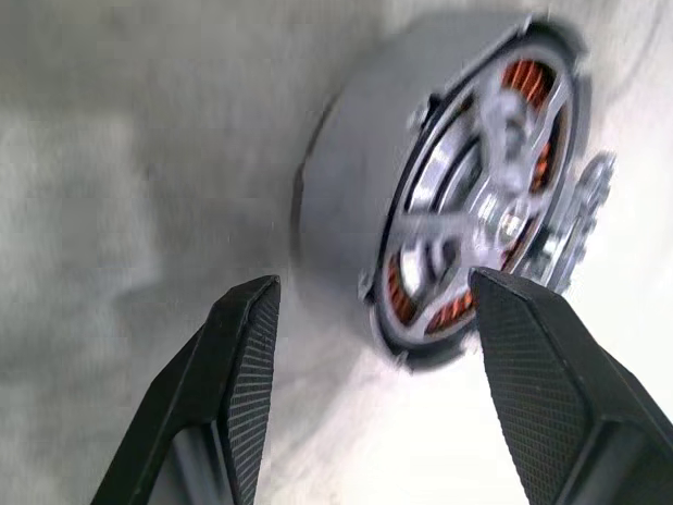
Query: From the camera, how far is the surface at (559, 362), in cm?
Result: 6.4cm.
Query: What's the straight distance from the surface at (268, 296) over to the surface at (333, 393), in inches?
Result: 2.9in.
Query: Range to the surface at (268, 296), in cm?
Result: 9.1cm.
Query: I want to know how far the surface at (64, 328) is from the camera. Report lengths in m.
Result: 0.081m.
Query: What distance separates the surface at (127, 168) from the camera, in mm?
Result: 78mm.
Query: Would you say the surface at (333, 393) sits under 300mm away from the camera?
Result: Yes.
